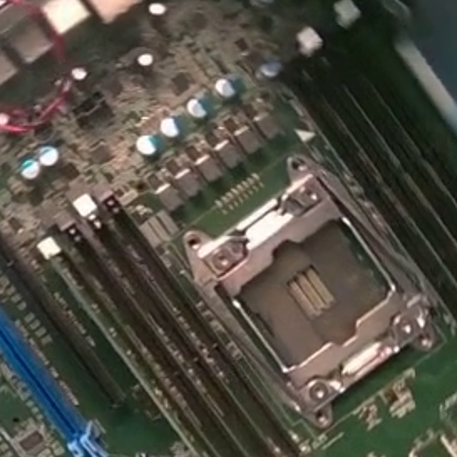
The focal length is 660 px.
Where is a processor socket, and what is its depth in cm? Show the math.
Pixel: (305, 272)
Edges: (258, 212), (373, 368)
Apparent size = √((373 - 258)² + (368 - 212)²) = 194 px
True size ≈ 8.4 cm
Distance from the camera = focal length × true size / apparent size = 660 × 8.4 / 194 = 28.6 cm
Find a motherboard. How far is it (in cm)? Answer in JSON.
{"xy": [245, 275], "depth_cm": 27.7}
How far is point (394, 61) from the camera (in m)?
0.29
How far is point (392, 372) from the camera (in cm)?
28.8
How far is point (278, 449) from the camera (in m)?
0.28
